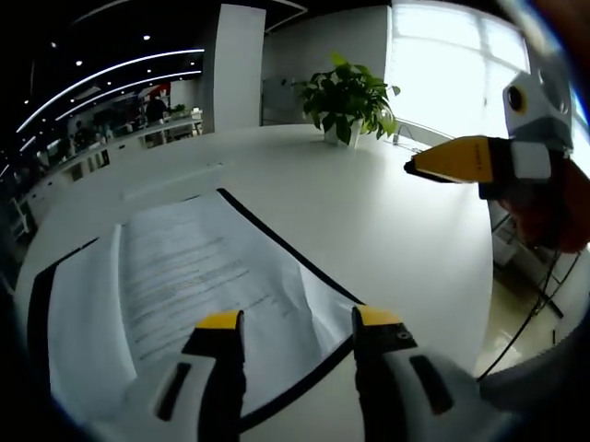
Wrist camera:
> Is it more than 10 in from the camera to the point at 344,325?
no
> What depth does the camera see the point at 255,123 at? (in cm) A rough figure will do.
268 cm
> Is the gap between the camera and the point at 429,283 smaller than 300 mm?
yes
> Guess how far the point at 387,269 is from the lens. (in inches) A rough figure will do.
8 in
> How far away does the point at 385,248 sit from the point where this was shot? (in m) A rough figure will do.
0.23 m
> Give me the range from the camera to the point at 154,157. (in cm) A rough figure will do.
55 cm
